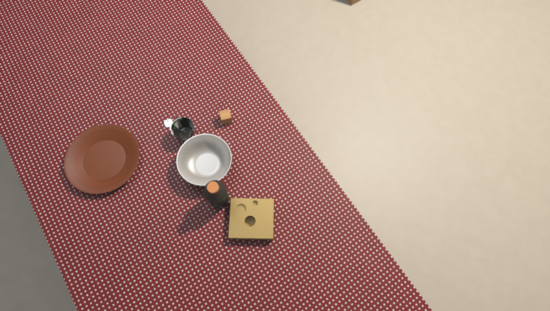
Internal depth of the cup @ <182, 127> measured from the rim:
4.6 centimeters
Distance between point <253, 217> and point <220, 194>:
13.2 centimeters
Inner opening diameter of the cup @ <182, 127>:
6.5 centimeters
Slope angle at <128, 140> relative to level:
21 deg
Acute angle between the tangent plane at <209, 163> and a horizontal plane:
0 deg
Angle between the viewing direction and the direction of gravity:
20 deg
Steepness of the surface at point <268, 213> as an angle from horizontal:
0 deg
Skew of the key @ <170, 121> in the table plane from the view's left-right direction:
66 deg
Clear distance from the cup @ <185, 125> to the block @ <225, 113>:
8.2 centimeters
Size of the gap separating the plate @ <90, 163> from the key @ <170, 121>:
9.6 centimeters
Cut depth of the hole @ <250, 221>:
2.5 centimeters
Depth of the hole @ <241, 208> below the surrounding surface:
0.6 centimeters
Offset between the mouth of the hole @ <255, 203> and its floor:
0.8 centimeters
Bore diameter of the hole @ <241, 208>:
2.8 centimeters
